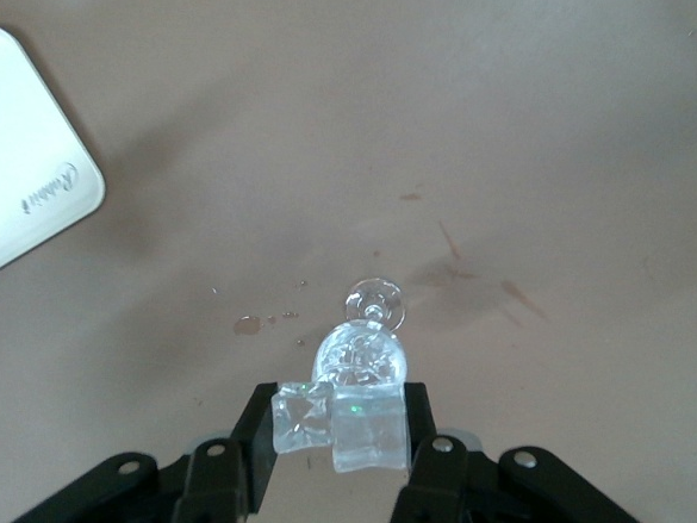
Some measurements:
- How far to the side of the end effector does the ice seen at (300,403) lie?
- left 1.1 cm
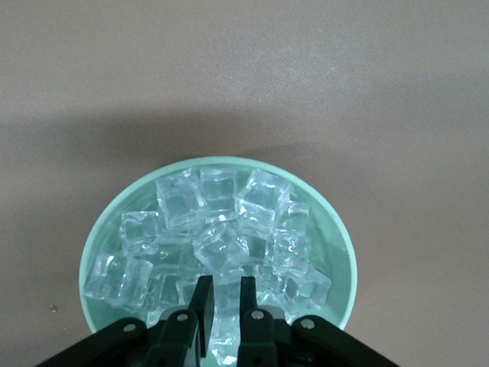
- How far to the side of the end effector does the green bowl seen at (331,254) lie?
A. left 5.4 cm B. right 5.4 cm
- B
